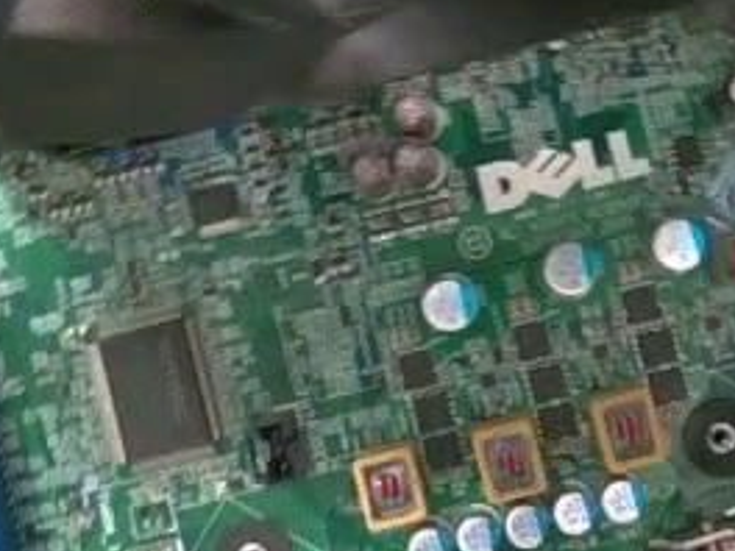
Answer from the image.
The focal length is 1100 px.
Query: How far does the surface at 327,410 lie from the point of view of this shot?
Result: 172 millimetres
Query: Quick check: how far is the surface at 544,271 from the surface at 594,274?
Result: 9 millimetres
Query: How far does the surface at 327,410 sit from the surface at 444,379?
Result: 19 millimetres
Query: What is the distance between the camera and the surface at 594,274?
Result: 163 millimetres
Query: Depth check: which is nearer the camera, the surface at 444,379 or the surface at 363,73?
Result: the surface at 363,73
